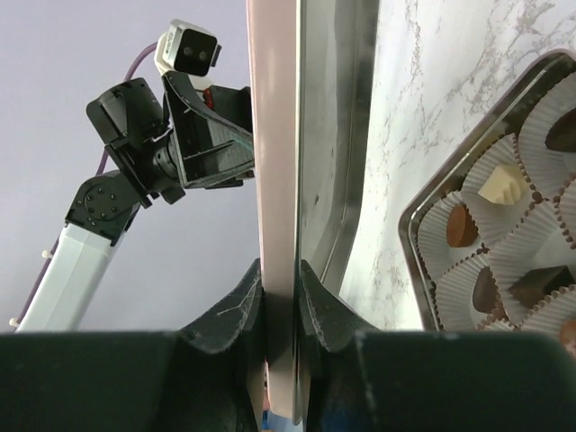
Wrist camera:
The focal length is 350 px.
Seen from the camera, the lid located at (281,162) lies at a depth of 9 cm.
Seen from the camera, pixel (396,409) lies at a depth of 3 cm.
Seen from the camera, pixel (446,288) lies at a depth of 29 cm.
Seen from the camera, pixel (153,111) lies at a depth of 37 cm.
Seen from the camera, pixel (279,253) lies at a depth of 10 cm.
